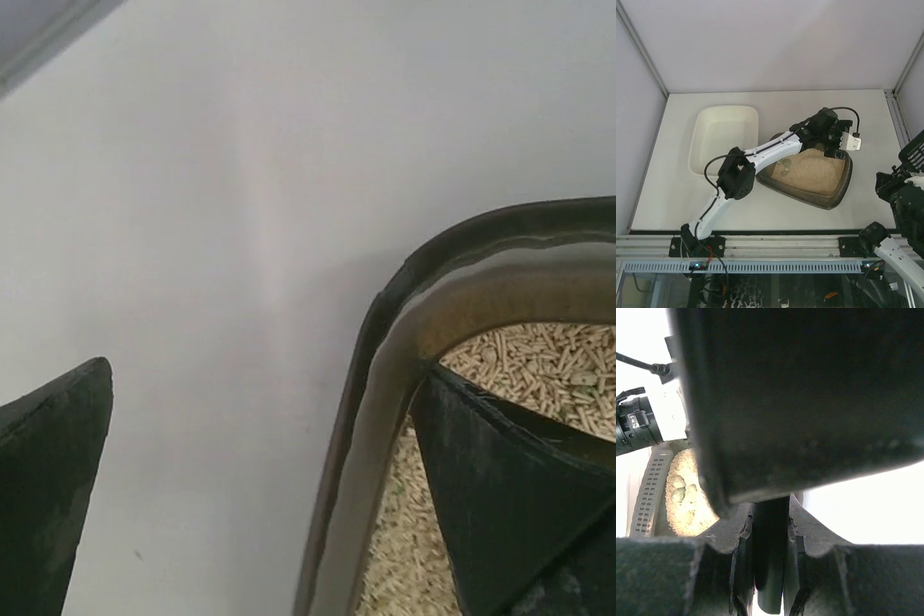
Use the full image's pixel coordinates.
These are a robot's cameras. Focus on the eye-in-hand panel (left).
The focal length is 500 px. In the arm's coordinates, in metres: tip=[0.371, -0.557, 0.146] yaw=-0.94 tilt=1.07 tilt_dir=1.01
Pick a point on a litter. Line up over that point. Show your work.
Litter: pixel (544, 366)
Where the gripper would land: (389, 360)
Error right in the picture ≈ 0.070 m
Error up in the picture ≈ -0.001 m
Picture right, in the arm's axes = (cos(yaw), sin(yaw)) = (cos(-0.94), sin(-0.94)) = (0.590, -0.808)
Picture up, in the arm's axes = (-sin(yaw), cos(yaw)) = (0.808, 0.590)
Move = error right * picture right + error up * picture up = 0.070 * (0.590, -0.808) + (-0.001) * (0.808, 0.590) = (0.040, -0.057) m
Goal = tip + move = (0.371, -0.557) + (0.040, -0.057) = (0.411, -0.614) m
Distance to move = sqrt(0.040^2 + (-0.057)^2) = 0.070 m
Lined up to begin with (within 0.02 m)? 0.070 >= 0.02, so no
